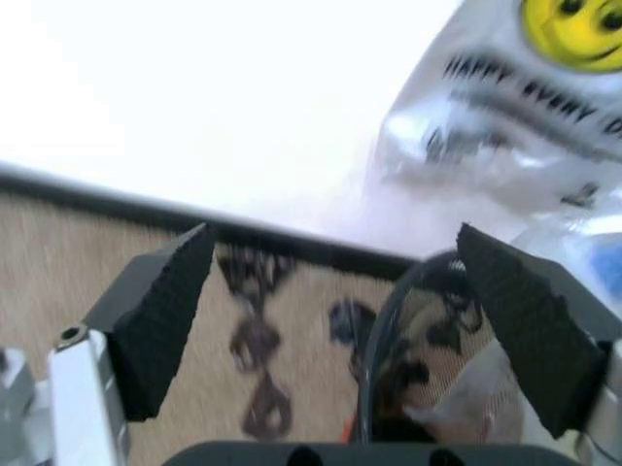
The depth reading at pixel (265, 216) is 19.2 inches.
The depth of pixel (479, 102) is 13.9 inches.
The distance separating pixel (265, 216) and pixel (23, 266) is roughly 13.7 inches.
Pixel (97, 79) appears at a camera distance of 14.8 inches.
